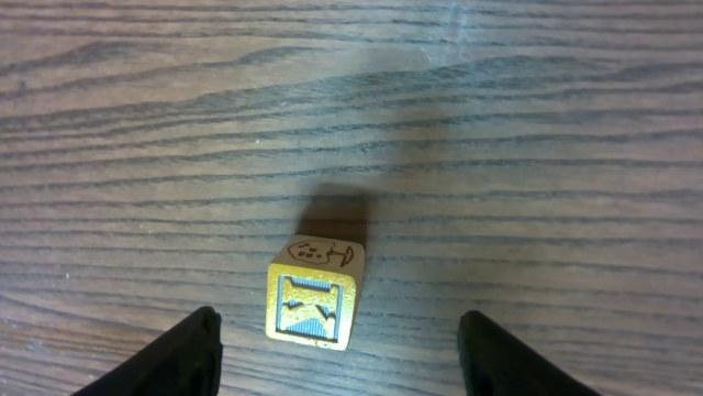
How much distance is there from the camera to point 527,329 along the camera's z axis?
144 mm

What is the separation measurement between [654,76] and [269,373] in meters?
0.193

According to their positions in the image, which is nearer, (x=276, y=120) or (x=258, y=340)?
(x=276, y=120)

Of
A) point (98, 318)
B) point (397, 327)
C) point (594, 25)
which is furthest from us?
point (98, 318)

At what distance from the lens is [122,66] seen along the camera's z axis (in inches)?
5.67

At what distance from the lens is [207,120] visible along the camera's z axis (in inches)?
5.66

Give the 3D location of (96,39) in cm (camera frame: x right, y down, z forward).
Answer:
(-10.2, -6.4, 14.3)

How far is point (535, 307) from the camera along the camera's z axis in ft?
0.464

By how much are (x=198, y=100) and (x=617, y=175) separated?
0.528 ft

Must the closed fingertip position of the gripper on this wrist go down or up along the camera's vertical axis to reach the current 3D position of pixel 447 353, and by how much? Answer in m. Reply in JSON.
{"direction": "down", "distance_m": 0.032}

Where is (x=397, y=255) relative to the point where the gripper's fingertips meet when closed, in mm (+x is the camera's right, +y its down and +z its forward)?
(20, -11, 50)

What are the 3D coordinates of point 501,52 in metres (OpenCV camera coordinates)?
(0.053, -0.050, 0.123)

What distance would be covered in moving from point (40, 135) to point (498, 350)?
196mm

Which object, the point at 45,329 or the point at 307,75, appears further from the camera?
the point at 45,329

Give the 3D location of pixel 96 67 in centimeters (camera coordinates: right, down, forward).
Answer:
(-10.4, -5.3, 14.6)

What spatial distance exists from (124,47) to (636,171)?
20.0 cm

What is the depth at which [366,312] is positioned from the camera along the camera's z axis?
0.501ft

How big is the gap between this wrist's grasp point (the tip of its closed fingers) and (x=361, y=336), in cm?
6.6

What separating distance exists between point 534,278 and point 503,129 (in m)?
0.060

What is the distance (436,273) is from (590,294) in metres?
0.059

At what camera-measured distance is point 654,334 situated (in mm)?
137

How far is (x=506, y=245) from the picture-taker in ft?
0.452

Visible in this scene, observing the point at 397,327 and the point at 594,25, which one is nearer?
the point at 594,25

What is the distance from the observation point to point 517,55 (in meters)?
0.123

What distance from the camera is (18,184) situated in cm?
16.3

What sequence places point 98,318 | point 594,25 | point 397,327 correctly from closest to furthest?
point 594,25
point 397,327
point 98,318

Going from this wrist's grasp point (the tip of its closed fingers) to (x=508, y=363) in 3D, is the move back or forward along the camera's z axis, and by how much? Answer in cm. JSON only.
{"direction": "back", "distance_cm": 2.7}
